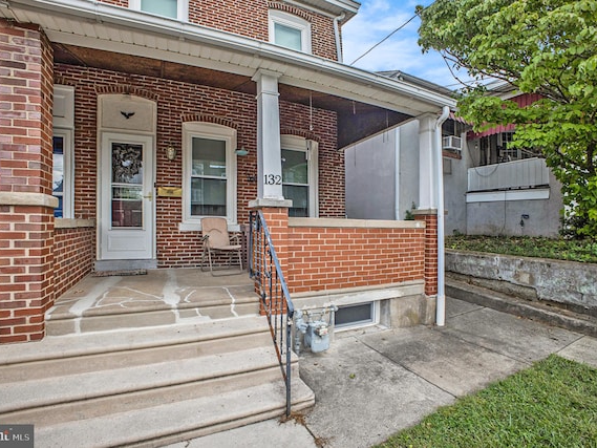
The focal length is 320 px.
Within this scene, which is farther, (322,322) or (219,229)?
(219,229)

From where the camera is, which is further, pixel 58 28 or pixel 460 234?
pixel 460 234

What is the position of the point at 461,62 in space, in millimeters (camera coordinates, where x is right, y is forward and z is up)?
(3289, 6557, 3269)

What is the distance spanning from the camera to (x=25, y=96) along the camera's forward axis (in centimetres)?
254

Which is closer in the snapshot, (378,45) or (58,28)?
(58,28)

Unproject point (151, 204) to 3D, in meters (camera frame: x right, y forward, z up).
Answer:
(-2.25, 4.93, 0.30)

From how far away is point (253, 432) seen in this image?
2.16m

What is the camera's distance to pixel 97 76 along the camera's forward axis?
4.63 meters

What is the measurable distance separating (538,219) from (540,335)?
217 inches

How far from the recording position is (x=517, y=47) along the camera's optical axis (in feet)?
15.7

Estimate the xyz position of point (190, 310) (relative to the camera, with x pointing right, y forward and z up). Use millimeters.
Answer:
(-1012, 3018, -806)

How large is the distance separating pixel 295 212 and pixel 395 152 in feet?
12.3

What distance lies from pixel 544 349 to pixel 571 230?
3.43 m

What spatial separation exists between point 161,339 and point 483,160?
409 inches

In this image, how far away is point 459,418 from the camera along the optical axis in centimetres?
234

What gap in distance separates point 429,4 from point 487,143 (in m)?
5.00

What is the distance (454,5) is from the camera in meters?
6.06

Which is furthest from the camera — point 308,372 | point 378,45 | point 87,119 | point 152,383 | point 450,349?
point 378,45

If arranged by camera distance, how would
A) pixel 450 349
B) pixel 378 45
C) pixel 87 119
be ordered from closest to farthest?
pixel 450 349 → pixel 87 119 → pixel 378 45

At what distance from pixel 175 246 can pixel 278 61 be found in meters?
3.18

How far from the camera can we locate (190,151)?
516 cm

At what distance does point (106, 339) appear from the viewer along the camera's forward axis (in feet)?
8.52

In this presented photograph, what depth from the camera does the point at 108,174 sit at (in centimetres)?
471
